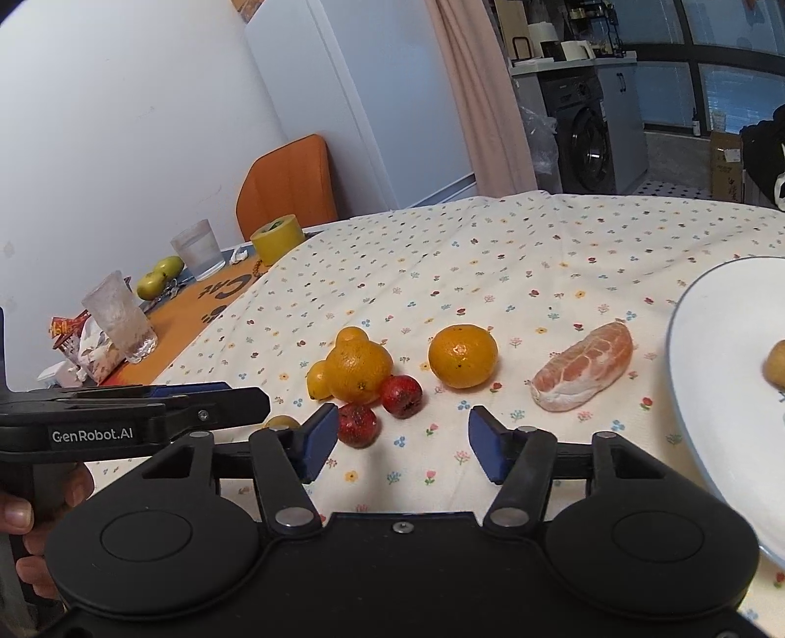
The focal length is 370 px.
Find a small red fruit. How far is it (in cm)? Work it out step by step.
Location: (402, 393)
Edges: (401, 375), (401, 418)
Span in the image = 418 − 375 = 43 px
Real span ≈ 2.5 cm
Distance from the camera = focal length × real span / span in the image = 370 × 2.5 / 43 = 21.5 cm
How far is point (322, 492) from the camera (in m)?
0.186
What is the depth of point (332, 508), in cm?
17.5
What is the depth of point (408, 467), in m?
0.185
